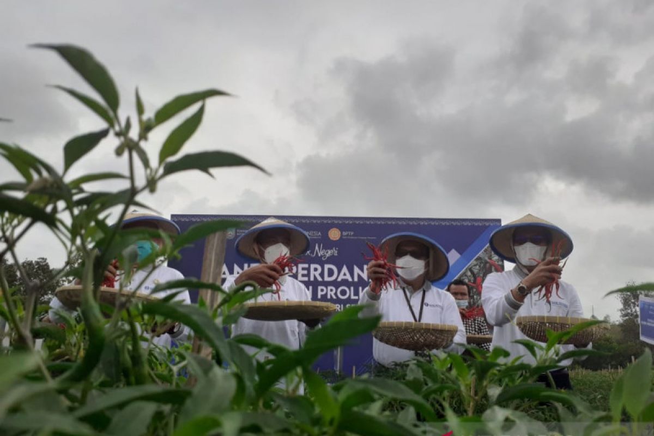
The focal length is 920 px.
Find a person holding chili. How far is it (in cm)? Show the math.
Position in the image: (410, 291)
Endpoints: (409, 359), (411, 233)
Size in the image = √((411 − 409)² + (359 − 233)²) = 126 px
True size ≈ 66.4 cm
Depth = focal length × true size / size in the image = 920 × 66.4 / 126 = 484.8 cm
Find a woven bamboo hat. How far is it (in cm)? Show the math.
Position in the image: (526, 220)
Endpoints: (490, 238), (568, 234)
Size in the image = √((568 − 490)² + (238 − 234)²) = 78 px
True size ≈ 39.7 cm
Depth = focal length × true size / size in the image = 920 × 39.7 / 78 = 468.3 cm
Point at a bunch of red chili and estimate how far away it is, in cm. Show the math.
Position in the image: (555, 280)
Endpoints: (546, 302), (559, 240)
Size in the image = √((559 − 546)² + (302 − 240)²) = 63 px
True size ≈ 28.8 cm
Depth = focal length × true size / size in the image = 920 × 28.8 / 63 = 420.6 cm
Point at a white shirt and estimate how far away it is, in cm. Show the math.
Position in the image: (147, 289)
Endpoints: (50, 301), (190, 297)
Size in the image = √((190 − 50)² + (301 − 297)²) = 140 px
True size ≈ 66.8 cm
Depth = focal length × true size / size in the image = 920 × 66.8 / 140 = 439.0 cm
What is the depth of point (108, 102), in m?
1.88
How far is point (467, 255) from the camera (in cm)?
687.0
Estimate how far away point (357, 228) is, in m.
6.92
